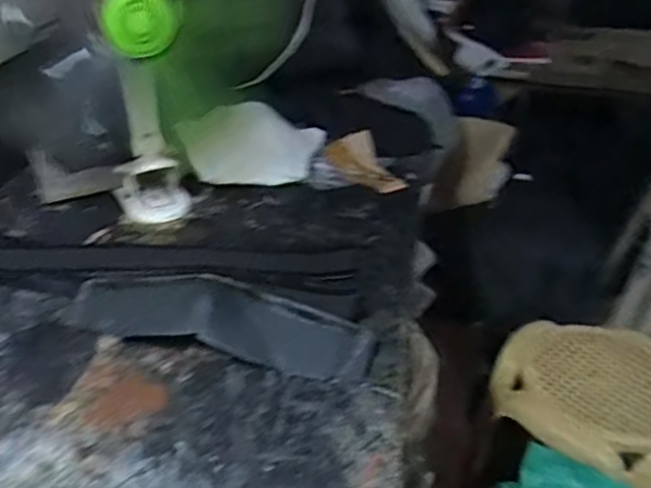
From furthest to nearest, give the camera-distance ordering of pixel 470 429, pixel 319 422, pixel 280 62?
pixel 470 429 → pixel 280 62 → pixel 319 422

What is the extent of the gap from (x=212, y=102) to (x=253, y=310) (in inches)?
16.98

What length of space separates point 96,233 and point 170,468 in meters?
0.404

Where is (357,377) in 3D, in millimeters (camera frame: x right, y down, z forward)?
(31, 130, 601)

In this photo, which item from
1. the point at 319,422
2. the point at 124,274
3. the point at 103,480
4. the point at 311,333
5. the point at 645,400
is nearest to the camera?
the point at 103,480

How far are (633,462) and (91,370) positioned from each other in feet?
2.713

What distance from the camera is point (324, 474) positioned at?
1.686 feet

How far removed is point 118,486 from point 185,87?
608mm

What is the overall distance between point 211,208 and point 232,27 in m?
0.262

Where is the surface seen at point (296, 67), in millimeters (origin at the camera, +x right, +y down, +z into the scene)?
(-47, -283, 982)

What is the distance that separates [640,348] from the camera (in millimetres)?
1112

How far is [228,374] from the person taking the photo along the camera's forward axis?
599 millimetres

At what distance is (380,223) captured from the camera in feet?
2.736

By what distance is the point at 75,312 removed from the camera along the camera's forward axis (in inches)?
25.98

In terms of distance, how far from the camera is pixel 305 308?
65.5 cm

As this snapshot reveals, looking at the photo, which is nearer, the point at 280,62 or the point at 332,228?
the point at 332,228

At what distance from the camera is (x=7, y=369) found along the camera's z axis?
1.953ft

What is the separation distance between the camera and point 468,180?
129.3 centimetres

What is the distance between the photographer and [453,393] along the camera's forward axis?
1.308 metres

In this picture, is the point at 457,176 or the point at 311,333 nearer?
the point at 311,333

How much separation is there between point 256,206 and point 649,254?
95.4cm

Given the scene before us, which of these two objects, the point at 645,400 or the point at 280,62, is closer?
the point at 280,62

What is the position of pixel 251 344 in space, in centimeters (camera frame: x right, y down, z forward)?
(-7.5, 10.2, 61.5)
